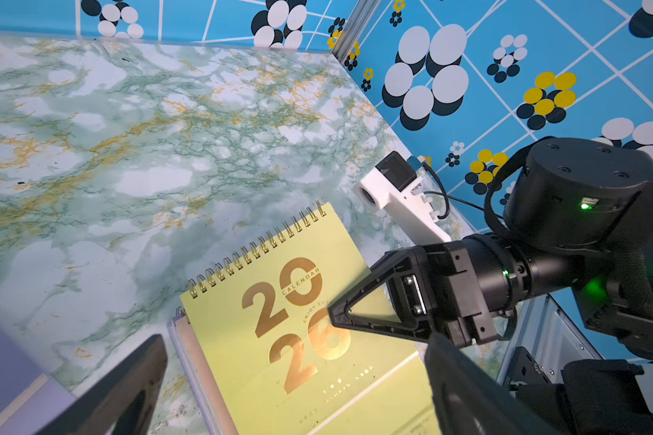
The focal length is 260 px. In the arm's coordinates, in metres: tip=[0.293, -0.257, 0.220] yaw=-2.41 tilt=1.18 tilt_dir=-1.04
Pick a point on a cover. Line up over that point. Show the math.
Cover: pixel (268, 344)
Where the gripper would land: (194, 391)
Offset right in the picture ~ 0.039 m
Offset up in the picture ~ 0.025 m
Picture right, in the arm's axes = (cos(yaw), sin(yaw)) = (cos(-2.41), sin(-2.41)) = (-0.744, -0.668)
Picture up, in the arm's axes = (-sin(yaw), cos(yaw)) = (0.668, -0.744)
Move = offset right * picture right + offset up * picture up = 0.039 * (-0.744, -0.668) + 0.025 * (0.668, -0.744) = (-0.012, -0.045) m
Goal = tip + move = (0.293, -0.257) + (-0.012, -0.045) = (0.281, -0.302) m
Distance to move = sqrt((-0.012)**2 + (-0.045)**2) = 0.047 m
Already lined up (within 0.02 m)? 0.047 >= 0.02, so no
